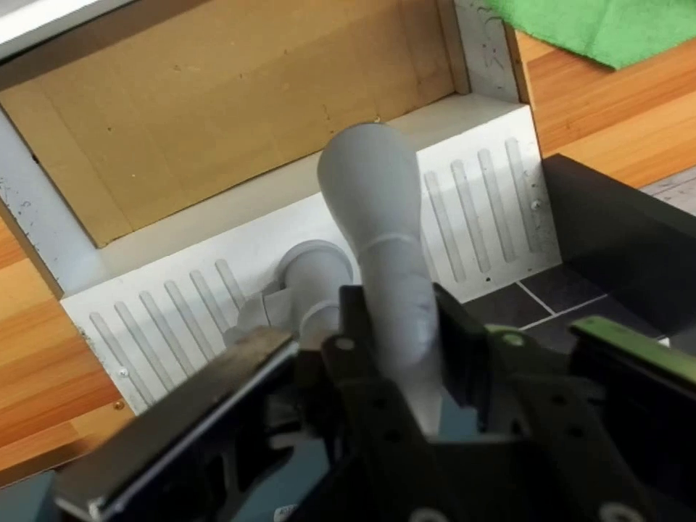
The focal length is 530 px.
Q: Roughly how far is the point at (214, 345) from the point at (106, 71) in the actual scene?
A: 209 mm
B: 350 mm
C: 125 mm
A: A: 209 mm
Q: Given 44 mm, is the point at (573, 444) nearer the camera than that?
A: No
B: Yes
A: A: No
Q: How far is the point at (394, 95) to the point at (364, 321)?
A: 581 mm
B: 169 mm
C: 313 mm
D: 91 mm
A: C: 313 mm
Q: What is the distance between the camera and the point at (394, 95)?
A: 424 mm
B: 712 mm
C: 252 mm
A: A: 424 mm
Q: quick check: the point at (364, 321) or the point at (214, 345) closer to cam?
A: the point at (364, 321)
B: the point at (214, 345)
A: A: the point at (364, 321)
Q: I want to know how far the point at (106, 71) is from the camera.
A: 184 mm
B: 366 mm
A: B: 366 mm
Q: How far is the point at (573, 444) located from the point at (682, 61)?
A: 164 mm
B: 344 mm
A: B: 344 mm
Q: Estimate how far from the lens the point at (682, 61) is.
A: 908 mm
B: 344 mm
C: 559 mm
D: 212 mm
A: B: 344 mm
